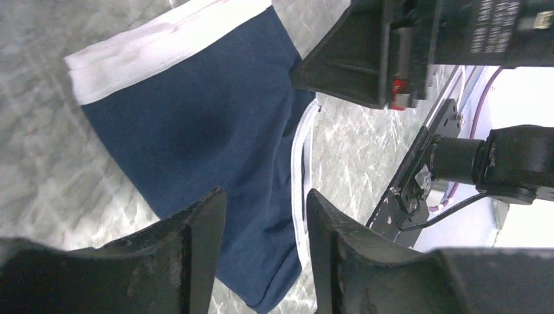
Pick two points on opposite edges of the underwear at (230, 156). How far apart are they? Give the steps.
True span: about 23.2 cm
Edges: (155, 18), (296, 277)
Span in the image = sqrt((296 - 155)^2 + (277 - 18)^2) = 295 px
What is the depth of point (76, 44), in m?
0.146
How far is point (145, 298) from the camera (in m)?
0.060
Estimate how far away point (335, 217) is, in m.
0.100
